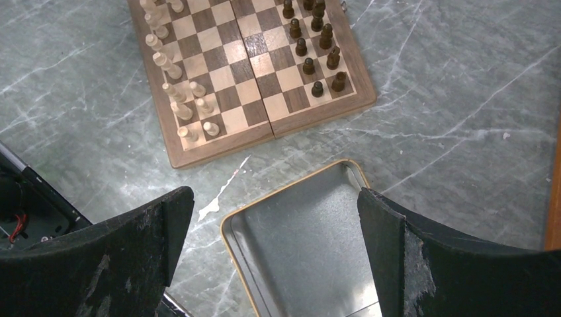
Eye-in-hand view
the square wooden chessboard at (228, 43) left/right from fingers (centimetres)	left 7.5
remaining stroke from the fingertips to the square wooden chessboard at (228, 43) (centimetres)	29.4
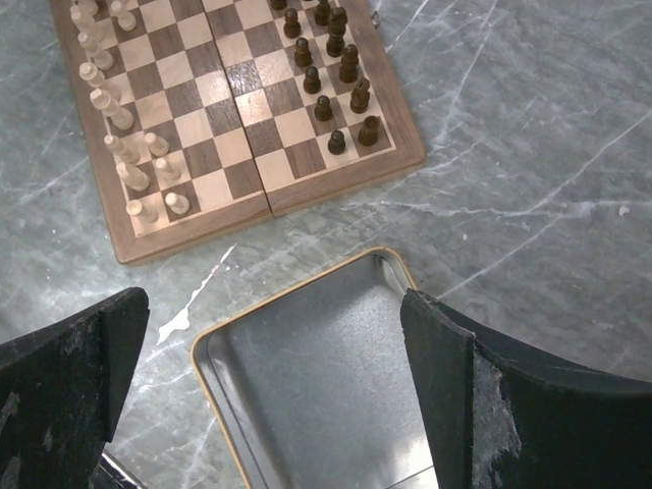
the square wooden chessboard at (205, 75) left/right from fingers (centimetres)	left 7.4
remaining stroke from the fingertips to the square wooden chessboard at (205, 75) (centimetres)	29.9
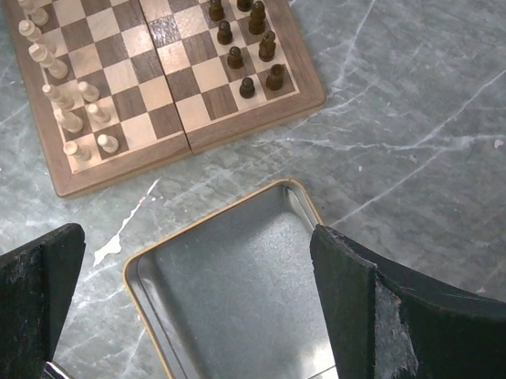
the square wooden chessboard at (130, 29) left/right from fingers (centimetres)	left 8.0
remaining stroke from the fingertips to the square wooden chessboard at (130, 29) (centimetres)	30.6
